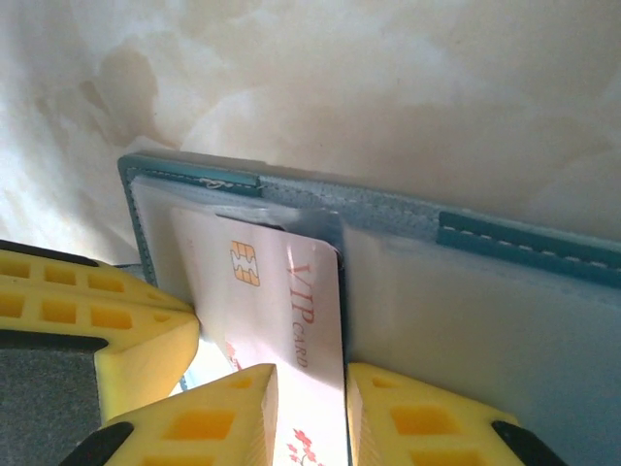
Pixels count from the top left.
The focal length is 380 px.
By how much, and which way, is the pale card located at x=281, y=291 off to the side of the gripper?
0.8 centimeters left
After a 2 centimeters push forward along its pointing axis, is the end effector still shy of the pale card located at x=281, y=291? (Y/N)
N
